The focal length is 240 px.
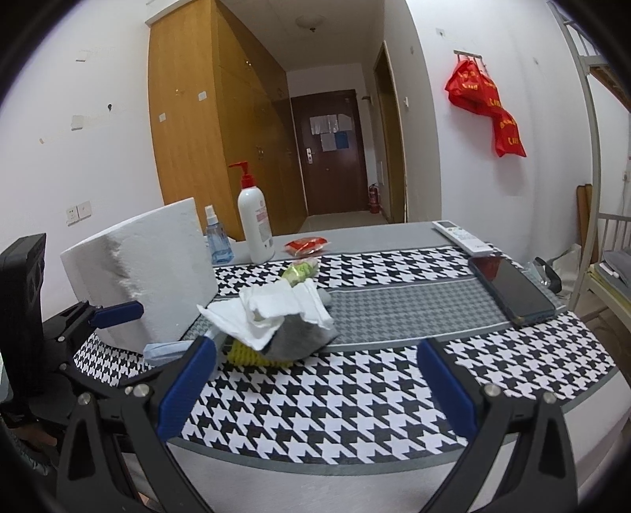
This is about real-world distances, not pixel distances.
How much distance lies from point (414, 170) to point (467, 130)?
63.9 centimetres

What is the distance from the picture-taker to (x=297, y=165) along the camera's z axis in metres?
3.560

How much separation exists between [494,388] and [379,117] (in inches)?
124.89

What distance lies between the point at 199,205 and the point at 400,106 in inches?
68.79

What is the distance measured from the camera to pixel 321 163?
11.857 ft

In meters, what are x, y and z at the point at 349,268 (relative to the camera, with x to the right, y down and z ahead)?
(0.054, 0.000, 0.388)

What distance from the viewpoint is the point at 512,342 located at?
0.181 m

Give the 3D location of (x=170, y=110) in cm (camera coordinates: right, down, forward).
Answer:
(-100.4, -109.5, 118.1)

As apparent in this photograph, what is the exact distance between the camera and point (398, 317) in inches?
10.30

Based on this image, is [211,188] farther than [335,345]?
Yes

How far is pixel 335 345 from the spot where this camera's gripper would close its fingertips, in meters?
0.119

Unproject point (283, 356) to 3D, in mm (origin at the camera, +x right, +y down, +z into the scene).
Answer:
(-29, 79, 207)

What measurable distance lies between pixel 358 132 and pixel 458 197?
9.056 ft

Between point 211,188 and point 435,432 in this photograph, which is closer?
point 435,432

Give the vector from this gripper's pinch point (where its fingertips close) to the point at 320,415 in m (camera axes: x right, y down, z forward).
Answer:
(0.003, 0.079, 0.036)

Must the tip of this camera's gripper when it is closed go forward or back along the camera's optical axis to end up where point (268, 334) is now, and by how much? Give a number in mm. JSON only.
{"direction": "forward", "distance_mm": 55}

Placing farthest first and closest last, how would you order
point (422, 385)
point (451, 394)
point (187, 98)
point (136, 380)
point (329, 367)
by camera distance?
point (187, 98)
point (329, 367)
point (422, 385)
point (136, 380)
point (451, 394)

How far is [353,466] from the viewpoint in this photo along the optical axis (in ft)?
0.398

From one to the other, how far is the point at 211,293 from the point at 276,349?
7.96 inches

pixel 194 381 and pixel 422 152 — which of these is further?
pixel 422 152

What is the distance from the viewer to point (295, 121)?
333.5 cm

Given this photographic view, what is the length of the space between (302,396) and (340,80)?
4159mm

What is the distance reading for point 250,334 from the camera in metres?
0.182

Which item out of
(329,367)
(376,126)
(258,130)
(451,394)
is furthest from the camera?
(376,126)

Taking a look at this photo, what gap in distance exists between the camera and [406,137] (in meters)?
1.652

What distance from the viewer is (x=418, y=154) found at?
1.448 m

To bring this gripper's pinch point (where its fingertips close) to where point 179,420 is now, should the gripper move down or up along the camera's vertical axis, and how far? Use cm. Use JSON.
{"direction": "down", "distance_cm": 1.9}
